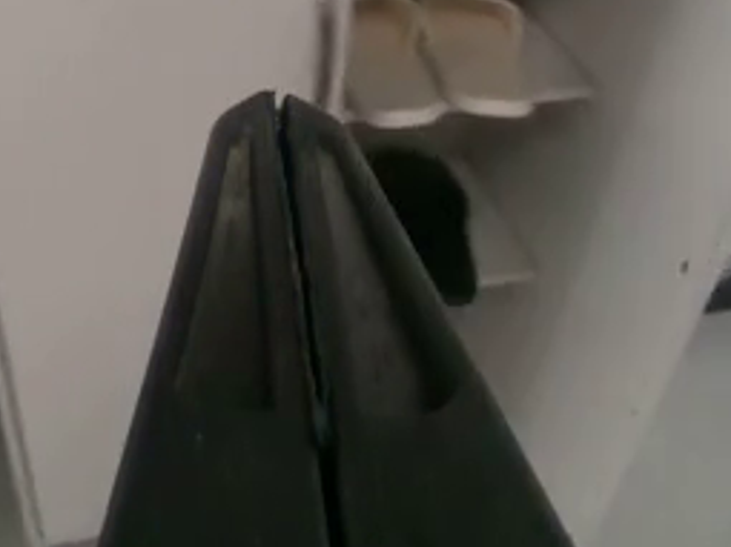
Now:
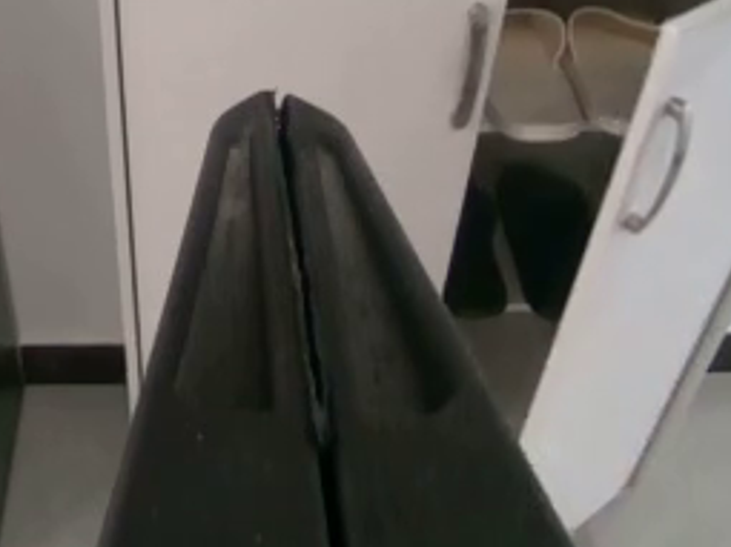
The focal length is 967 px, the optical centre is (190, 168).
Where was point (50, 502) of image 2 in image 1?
out of view
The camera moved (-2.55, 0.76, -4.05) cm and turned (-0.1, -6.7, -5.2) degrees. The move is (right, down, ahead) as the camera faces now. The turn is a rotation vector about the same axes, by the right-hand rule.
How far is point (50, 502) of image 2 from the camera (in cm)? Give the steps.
Same point in image 1: out of view, so can't triangulate
Depth ≈ 110.7 cm
